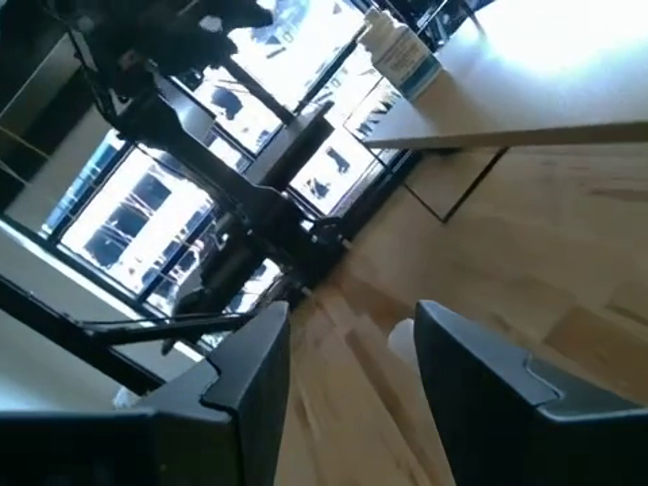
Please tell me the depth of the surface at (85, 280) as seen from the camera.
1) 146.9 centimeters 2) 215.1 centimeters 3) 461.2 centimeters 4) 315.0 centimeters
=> 4)
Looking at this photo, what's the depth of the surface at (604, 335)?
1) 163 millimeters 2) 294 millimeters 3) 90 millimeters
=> 2)
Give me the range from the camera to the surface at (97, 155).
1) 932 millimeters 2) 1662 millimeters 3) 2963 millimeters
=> 3)
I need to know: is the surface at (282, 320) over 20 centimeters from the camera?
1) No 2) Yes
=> 1)
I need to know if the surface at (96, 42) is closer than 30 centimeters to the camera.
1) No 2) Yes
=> 1)
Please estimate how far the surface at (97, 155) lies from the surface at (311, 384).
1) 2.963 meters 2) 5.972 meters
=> 1)
